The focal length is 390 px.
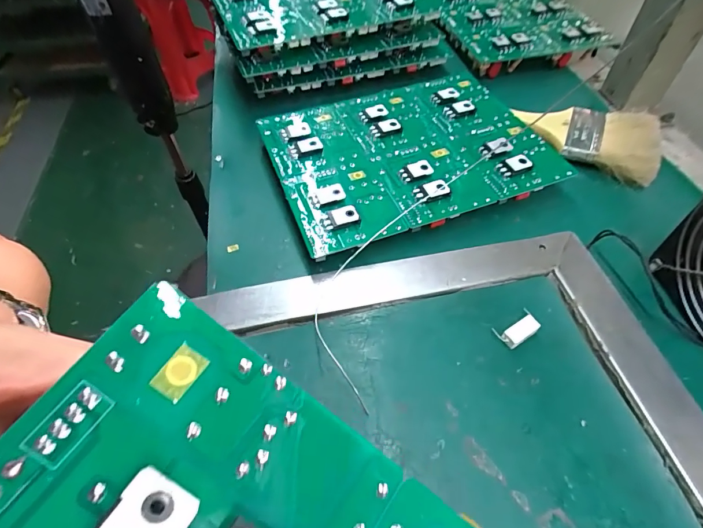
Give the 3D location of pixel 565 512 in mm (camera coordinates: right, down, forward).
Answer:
(106, 123, 195)

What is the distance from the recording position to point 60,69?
1.783 meters

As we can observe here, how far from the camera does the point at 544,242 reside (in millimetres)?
288

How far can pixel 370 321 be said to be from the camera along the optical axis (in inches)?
10.09

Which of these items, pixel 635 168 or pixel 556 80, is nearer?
pixel 635 168

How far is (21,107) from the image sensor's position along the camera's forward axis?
1978 mm

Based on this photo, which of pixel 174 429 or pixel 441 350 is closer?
pixel 174 429

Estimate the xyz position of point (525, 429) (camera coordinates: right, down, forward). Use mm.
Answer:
(96, 92, 218)

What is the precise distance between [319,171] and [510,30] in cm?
33.2

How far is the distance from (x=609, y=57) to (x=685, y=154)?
0.164 m

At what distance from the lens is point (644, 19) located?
1.151ft

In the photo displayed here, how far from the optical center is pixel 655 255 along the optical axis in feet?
0.888

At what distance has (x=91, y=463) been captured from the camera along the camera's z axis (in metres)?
0.086

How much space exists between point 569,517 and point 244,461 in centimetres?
18.3

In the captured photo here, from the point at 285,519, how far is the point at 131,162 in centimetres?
179.0

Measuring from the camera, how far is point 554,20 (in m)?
0.480

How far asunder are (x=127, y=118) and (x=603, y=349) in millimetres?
1857

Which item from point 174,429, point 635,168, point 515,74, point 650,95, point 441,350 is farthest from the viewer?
point 515,74

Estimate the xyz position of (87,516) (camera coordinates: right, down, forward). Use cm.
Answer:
(-5.7, 5.4, 8.4)

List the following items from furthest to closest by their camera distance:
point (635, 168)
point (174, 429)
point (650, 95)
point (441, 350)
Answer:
point (650, 95)
point (635, 168)
point (441, 350)
point (174, 429)

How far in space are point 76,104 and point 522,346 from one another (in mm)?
2031

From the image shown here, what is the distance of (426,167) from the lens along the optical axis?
0.306m

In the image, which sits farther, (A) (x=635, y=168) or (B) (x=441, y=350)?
(A) (x=635, y=168)
